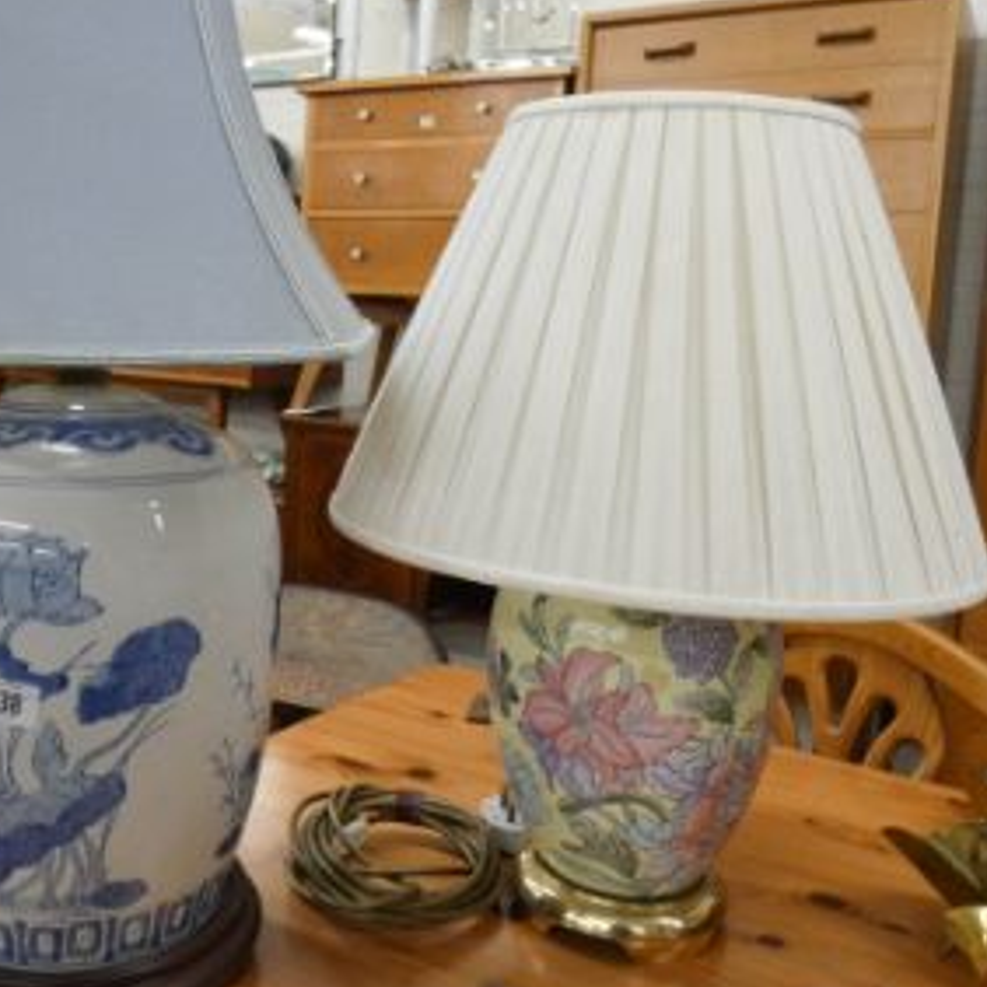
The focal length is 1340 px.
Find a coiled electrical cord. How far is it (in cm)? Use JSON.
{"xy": [379, 883], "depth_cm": 87.1}
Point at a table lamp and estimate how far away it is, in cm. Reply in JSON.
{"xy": [663, 470], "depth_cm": 69.6}
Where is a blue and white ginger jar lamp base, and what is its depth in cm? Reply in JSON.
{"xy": [71, 708], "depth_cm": 68.0}
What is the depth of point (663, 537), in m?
0.684
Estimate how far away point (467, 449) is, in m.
0.746
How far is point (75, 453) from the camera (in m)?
0.706
